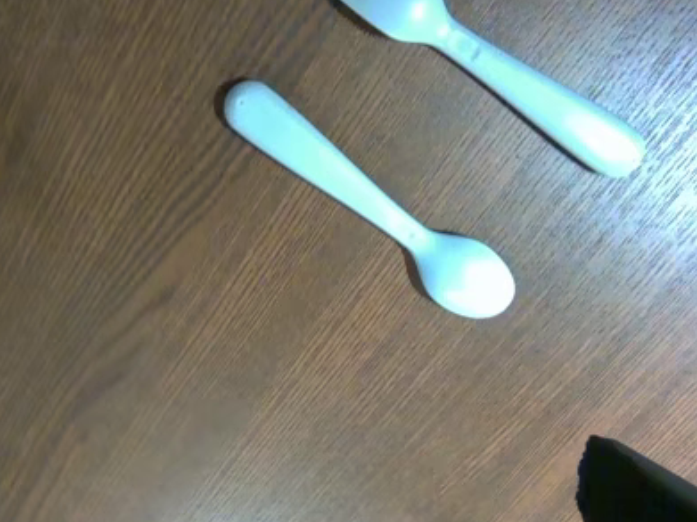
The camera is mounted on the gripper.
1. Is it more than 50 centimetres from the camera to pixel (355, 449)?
No.
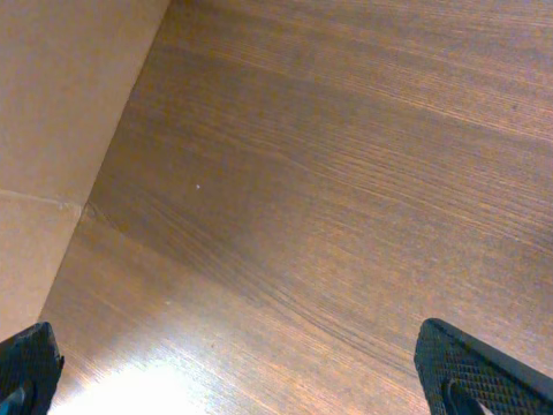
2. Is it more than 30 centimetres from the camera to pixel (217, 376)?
Yes.
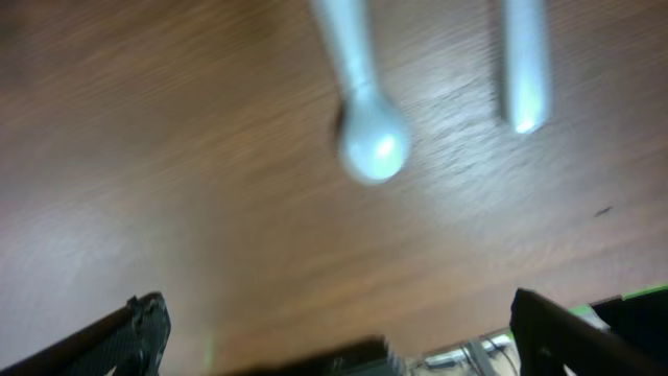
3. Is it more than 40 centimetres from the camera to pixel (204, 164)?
No.
